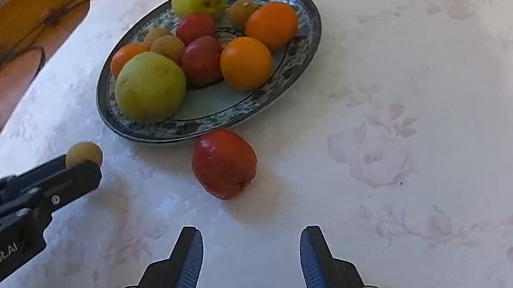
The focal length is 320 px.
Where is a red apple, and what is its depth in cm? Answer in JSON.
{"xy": [224, 164], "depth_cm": 15.0}
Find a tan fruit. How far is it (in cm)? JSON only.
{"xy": [83, 153], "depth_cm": 17.6}
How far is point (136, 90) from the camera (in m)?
0.17
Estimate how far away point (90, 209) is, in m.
0.19
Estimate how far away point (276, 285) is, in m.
0.14
